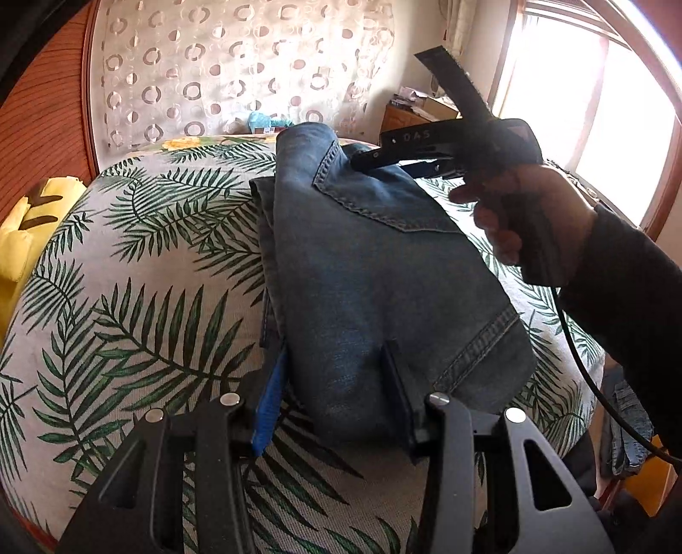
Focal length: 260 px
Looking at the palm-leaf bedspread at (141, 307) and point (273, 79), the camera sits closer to the palm-leaf bedspread at (141, 307).
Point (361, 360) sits 11.3 centimetres from the camera.
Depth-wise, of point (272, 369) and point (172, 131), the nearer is point (272, 369).
